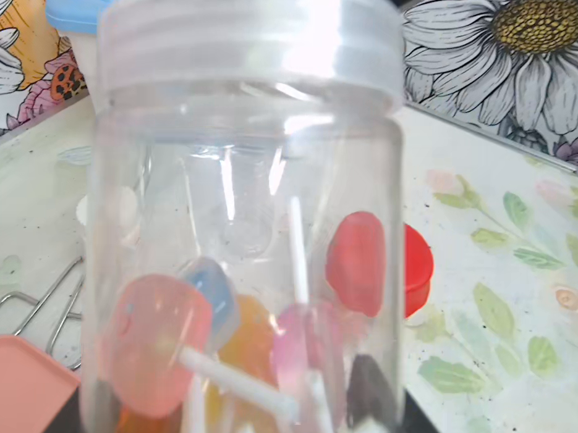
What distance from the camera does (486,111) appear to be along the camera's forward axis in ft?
2.198

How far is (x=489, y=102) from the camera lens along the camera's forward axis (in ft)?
2.162

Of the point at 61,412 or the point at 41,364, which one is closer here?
the point at 61,412

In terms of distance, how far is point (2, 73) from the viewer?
0.491 metres

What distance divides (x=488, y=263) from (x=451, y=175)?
123 mm

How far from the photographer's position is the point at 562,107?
61.6 cm

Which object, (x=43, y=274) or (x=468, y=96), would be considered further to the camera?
(x=468, y=96)

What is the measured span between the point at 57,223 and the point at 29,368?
0.149 m

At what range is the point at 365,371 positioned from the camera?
0.069 metres

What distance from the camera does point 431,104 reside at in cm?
70.7

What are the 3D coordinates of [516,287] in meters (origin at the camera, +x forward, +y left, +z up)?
(0.453, -0.219, -0.060)

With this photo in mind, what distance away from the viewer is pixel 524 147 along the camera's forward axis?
643mm

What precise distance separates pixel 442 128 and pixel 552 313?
268mm

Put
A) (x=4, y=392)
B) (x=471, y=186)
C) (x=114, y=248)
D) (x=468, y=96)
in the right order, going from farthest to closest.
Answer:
(x=468, y=96)
(x=471, y=186)
(x=4, y=392)
(x=114, y=248)

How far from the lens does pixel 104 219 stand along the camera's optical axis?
6.2 cm

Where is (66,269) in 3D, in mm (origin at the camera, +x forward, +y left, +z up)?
(400, 221, -48)

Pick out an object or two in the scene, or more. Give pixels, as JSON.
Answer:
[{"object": "candies", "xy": [169, 353]}, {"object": "clear jar", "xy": [244, 187]}]

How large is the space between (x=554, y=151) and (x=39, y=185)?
28.04 inches
